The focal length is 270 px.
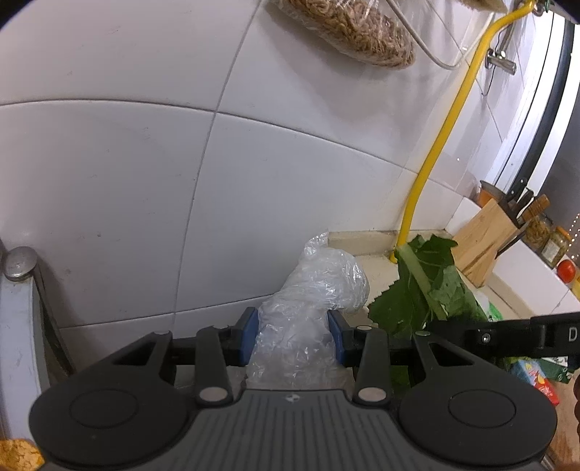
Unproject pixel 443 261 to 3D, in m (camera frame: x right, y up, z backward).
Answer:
(0.087, -0.005, -0.139)

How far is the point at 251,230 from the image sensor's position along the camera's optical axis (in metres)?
0.329

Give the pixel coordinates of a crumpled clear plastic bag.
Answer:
(311,311)

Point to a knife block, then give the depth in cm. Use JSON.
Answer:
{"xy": [482, 242], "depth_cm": 59.0}

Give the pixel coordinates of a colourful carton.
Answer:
(536, 377)

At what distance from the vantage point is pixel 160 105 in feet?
0.591

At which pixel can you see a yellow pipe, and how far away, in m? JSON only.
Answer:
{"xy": [429, 162], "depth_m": 0.440}

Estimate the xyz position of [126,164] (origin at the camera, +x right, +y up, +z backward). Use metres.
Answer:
(-0.144, 0.076, -0.195)

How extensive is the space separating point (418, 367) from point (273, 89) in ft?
0.825

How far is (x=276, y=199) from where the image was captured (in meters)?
0.320

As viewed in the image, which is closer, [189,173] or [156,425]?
[156,425]

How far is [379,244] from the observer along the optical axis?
1.659 feet

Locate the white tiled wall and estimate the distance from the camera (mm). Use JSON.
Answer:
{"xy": [144, 180], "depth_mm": 215}

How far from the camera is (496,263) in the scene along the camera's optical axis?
65.0 cm

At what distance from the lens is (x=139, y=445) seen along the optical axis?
0.129 feet

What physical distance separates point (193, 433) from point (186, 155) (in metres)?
0.232

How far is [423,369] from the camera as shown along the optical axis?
2.66 inches

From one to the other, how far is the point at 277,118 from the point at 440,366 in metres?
0.256

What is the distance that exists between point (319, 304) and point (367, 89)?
0.904 feet

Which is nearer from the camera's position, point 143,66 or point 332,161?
point 143,66

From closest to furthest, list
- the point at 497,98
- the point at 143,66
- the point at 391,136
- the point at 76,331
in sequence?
the point at 143,66 < the point at 76,331 < the point at 391,136 < the point at 497,98

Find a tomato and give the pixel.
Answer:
(566, 270)

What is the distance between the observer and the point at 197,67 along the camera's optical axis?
0.175 meters
